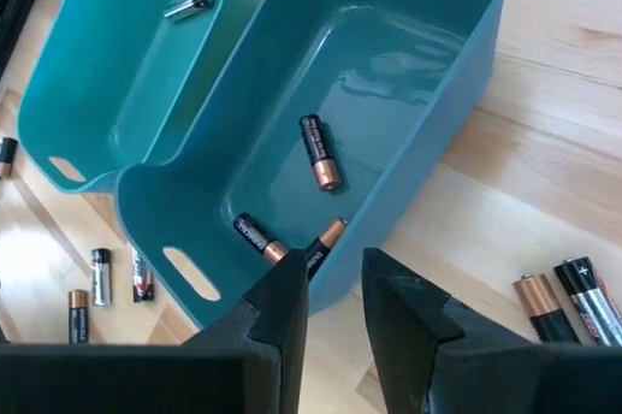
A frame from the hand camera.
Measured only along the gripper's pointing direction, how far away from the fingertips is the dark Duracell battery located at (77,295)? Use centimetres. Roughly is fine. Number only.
20
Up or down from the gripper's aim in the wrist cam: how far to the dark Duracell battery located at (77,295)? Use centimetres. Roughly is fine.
15 down
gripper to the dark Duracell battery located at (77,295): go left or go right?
left
